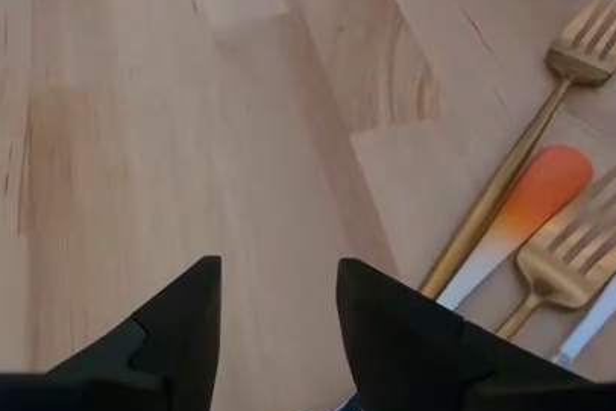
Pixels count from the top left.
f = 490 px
Exercise: find the lateral displacement from the fingertips to the orange forks at (546, 187).
1. left: 11 centimeters
2. right: 11 centimeters
2
How far must the fingertips go to be at the gold fork at (575, 75)?
1. 18 centimeters
2. 3 centimeters
3. 5 centimeters
4. 10 centimeters
1
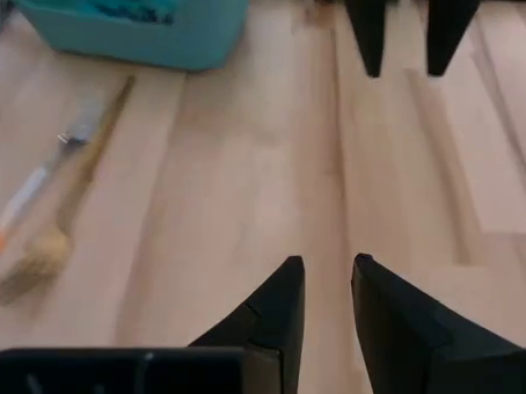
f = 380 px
Exercise: find the lateral displacement from the fingertips to the gold fork at (73, 195).
1. right: 17 centimeters
2. left: 17 centimeters
2
